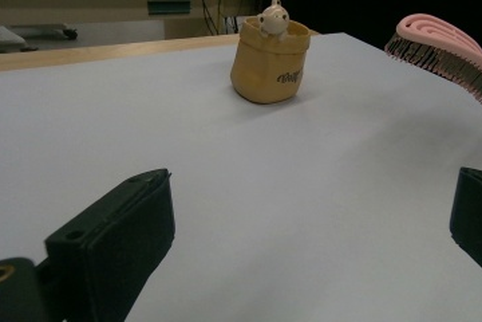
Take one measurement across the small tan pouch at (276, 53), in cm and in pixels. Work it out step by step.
Real size ~ 7.3 cm
Edge pixels: (239, 45), (304, 60)
Apparent size = sqrt((304 - 239)**2 + (60 - 45)**2) = 67 px
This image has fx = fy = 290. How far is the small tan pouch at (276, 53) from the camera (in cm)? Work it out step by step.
Distance from the camera = focal length * real size / apparent size = 290 * 7.3 / 67 = 31.6 cm
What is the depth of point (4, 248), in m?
0.159
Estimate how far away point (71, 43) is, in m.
1.700
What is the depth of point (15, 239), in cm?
16.3
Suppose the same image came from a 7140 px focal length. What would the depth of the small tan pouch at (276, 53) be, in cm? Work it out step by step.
Distance from the camera = focal length * real size / apparent size = 7140 * 7.3 / 67 = 777.9 cm
